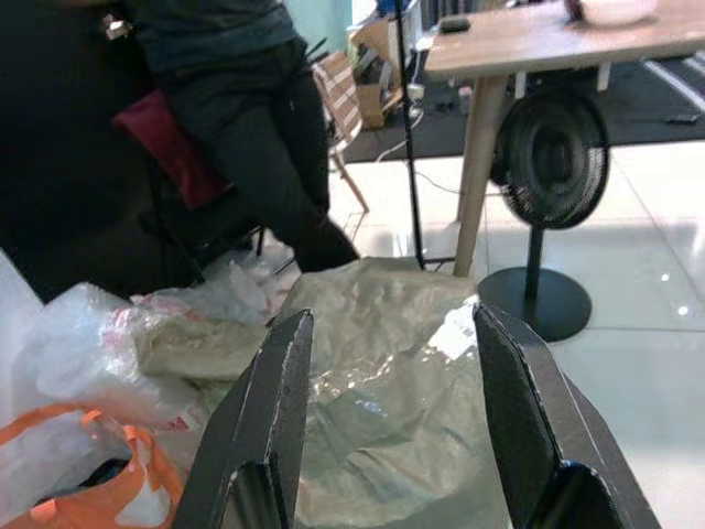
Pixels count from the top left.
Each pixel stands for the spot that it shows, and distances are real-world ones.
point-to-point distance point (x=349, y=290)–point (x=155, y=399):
365 mm
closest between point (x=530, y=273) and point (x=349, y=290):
Point (x=349, y=290)
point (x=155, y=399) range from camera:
712 mm
